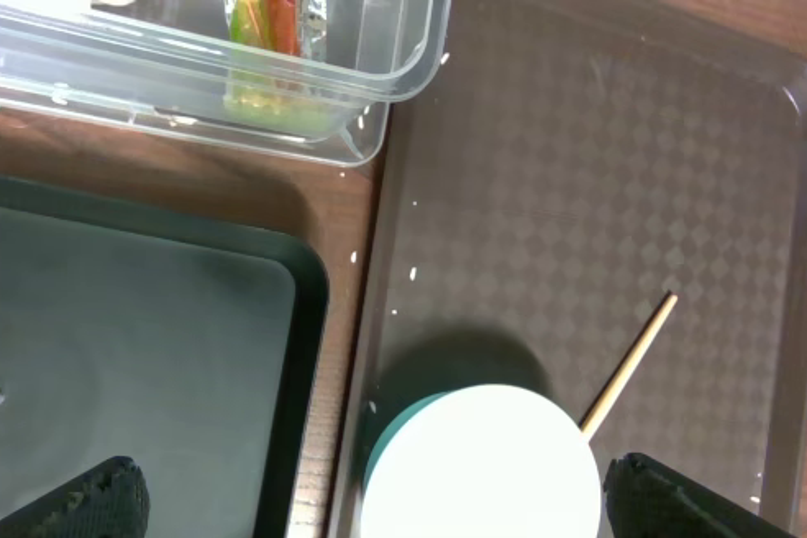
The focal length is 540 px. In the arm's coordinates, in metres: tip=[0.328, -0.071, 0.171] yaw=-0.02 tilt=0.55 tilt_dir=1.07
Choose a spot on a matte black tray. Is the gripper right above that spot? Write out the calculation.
Matte black tray: pixel (82, 328)
Spot straight below the gripper: (273, 371)
Error right in the image ~ -0.087 m
Error up in the image ~ 0.021 m
Image right, in the arm's axes = (cos(yaw), sin(yaw)) = (cos(-0.02), sin(-0.02)) = (1.000, -0.020)
Image up, in the arm's axes = (-sin(yaw), cos(yaw)) = (0.020, 1.000)
Move = error right * image right + error up * image up = -0.087 * (1.000, -0.020) + 0.021 * (0.020, 1.000) = (-0.087, 0.023) m
Goal = tip + move = (0.328, -0.071) + (-0.087, 0.023) = (0.241, -0.048) m
Distance to move = sqrt((-0.087)**2 + 0.023**2) = 0.090 m
Lined up (within 0.02 m)? 0.090 >= 0.02, so no
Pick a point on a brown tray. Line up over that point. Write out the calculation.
Brown tray: pixel (615, 153)
Spot straight below the gripper: (273, 371)
Error right in the image ~ 0.198 m
Error up in the image ~ 0.126 m
Image right, in the arm's axes = (cos(yaw), sin(yaw)) = (cos(-0.02), sin(-0.02)) = (1.000, -0.020)
Image up, in the arm's axes = (-sin(yaw), cos(yaw)) = (0.020, 1.000)
Move = error right * image right + error up * image up = 0.198 * (1.000, -0.020) + 0.126 * (0.020, 1.000) = (0.201, 0.122) m
Goal = tip + move = (0.328, -0.071) + (0.201, 0.122) = (0.529, 0.051) m
Distance to move = sqrt(0.201**2 + 0.122**2) = 0.235 m
Lined up before the move (within 0.02 m)? 0.235 >= 0.02, so no
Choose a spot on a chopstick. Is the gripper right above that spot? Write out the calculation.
Chopstick: pixel (610, 392)
Spot straight below the gripper: (273, 371)
Error right in the image ~ 0.197 m
Error up in the image ~ -0.016 m
Image right, in the arm's axes = (cos(yaw), sin(yaw)) = (cos(-0.02), sin(-0.02)) = (1.000, -0.020)
Image up, in the arm's axes = (-sin(yaw), cos(yaw)) = (0.020, 1.000)
Move = error right * image right + error up * image up = 0.197 * (1.000, -0.020) + (-0.016) * (0.020, 1.000) = (0.197, -0.020) m
Goal = tip + move = (0.328, -0.071) + (0.197, -0.020) = (0.525, -0.091) m
Distance to move = sqrt(0.197**2 + (-0.020)**2) = 0.198 m
Lined up (within 0.02 m)? 0.198 >= 0.02, so no
